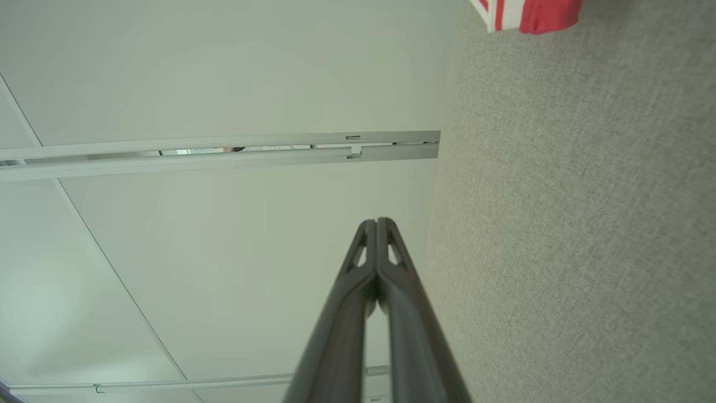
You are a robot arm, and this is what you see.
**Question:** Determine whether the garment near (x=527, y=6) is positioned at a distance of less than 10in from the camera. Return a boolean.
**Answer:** True

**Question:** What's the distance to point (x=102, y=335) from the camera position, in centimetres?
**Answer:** 105.0cm

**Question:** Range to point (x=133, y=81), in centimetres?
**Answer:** 63.8cm

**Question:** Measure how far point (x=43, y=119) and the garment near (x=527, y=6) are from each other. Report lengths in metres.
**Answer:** 0.965m

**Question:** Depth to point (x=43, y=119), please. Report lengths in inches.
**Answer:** 26.1in

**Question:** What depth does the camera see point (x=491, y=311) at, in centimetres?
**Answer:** 26.1cm

